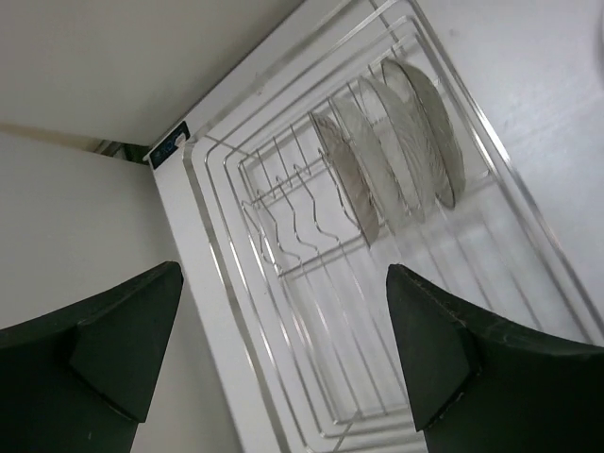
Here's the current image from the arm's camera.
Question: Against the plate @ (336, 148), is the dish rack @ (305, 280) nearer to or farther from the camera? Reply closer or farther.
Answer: farther

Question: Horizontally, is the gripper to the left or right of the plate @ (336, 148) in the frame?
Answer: left

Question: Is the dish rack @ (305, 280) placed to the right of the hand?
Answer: yes

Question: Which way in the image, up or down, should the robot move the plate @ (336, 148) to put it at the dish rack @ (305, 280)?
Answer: down

